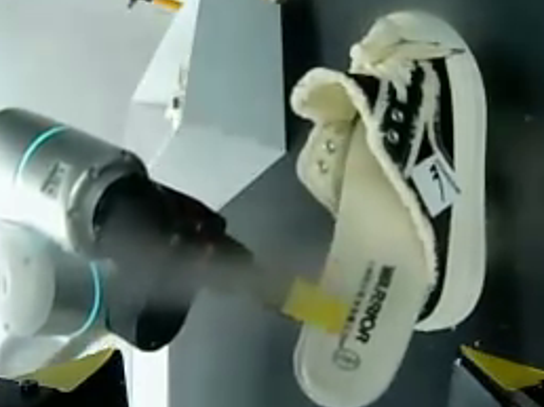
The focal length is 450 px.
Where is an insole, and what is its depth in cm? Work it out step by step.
Location: (376, 264)
Edge pixels: (327, 262), (427, 288)
Apparent size = √((427 − 327)² + (288 − 262)²) = 103 px
True size ≈ 6.5 cm
Distance from the camera = focal length × true size / apparent size = 450 × 6.5 / 103 = 28.4 cm
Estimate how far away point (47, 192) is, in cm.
31.3
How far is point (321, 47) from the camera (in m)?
0.540
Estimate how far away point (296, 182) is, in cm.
52.3
